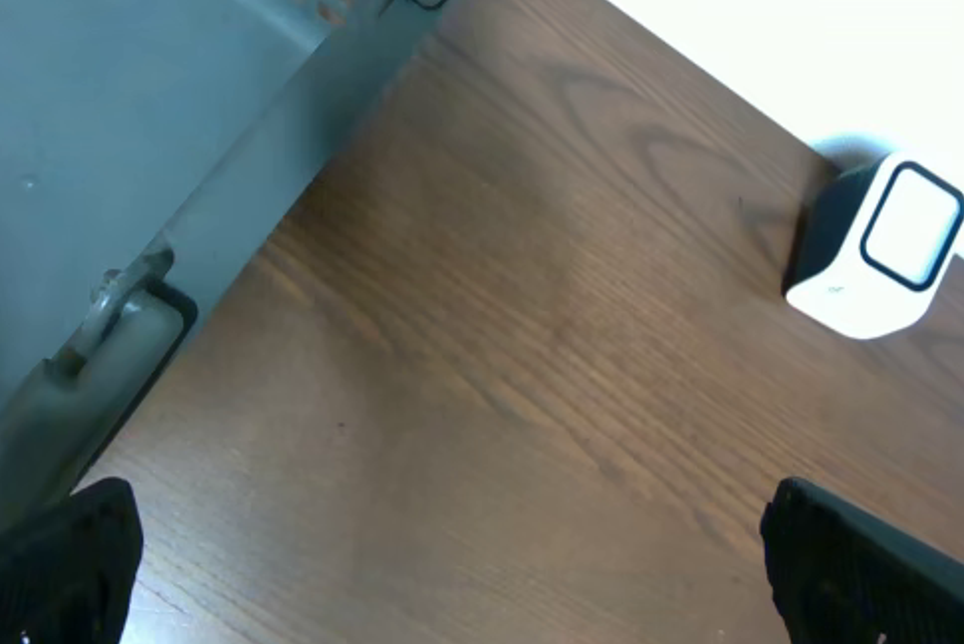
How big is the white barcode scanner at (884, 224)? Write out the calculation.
Actual span: about 13.7 cm
Opposite edges: (837, 329), (914, 160)
Span in pixels = sqrt((914 - 837)^2 + (329 - 160)^2) = 186 px
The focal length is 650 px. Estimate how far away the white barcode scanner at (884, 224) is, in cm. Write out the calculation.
Depth = focal length * actual span / span in pixels = 650 * 13.7 / 186 = 47.9 cm
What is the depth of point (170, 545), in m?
0.35
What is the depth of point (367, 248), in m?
0.43
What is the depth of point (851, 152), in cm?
55.2
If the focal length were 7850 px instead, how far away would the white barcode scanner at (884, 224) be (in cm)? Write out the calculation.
Depth = focal length * actual span / span in pixels = 7850 * 13.7 / 186 = 578.2 cm
